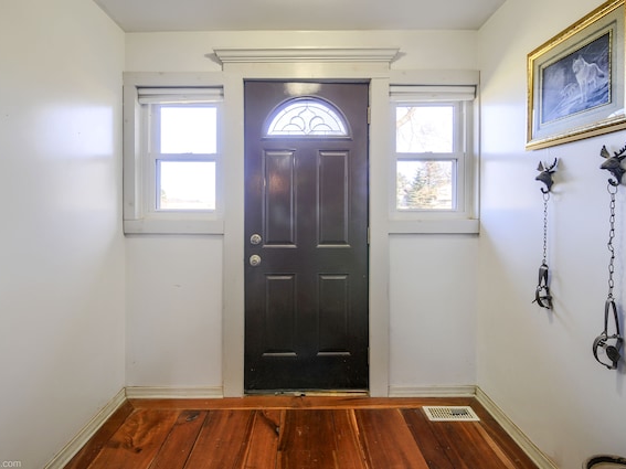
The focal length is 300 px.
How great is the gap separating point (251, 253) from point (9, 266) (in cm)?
113

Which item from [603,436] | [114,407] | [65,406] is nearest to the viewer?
[603,436]

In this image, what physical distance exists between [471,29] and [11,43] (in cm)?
242

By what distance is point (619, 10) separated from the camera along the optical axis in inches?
44.6

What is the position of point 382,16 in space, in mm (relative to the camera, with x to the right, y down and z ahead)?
(411, -1300, 1821)

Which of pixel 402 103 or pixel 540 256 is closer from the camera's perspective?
pixel 540 256

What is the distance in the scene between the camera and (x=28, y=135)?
3.98ft

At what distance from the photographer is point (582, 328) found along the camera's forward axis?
130cm

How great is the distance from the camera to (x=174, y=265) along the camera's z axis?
1948 mm

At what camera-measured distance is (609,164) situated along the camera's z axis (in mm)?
1127

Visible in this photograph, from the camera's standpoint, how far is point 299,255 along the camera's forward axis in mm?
1977

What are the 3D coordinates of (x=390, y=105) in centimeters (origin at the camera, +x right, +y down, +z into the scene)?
(51, -86, 204)

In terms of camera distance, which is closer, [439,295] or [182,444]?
[182,444]

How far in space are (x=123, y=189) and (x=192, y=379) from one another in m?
1.31

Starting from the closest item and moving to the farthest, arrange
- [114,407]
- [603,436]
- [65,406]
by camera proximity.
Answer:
[603,436] → [65,406] → [114,407]

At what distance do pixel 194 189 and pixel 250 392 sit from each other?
1389 mm

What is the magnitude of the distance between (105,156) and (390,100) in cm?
180

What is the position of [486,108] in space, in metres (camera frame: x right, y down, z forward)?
(1.08, -0.79, 1.94)

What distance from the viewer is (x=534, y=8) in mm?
1534

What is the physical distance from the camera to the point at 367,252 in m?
2.00

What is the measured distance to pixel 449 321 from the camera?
2.03 metres

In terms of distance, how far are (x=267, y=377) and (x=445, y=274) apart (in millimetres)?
1346

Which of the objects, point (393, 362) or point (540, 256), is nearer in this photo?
point (540, 256)
